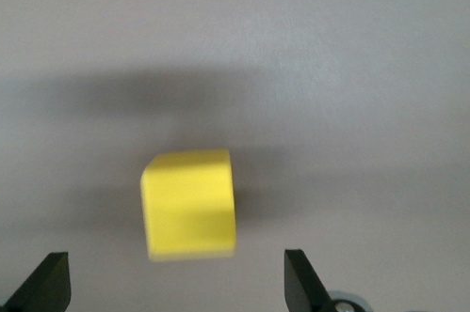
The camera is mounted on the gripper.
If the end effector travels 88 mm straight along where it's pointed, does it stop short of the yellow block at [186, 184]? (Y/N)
N
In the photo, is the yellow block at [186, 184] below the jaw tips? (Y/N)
N
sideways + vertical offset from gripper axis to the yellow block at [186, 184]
right: 3 mm and up: 22 mm
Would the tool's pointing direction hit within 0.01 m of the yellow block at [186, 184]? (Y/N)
N
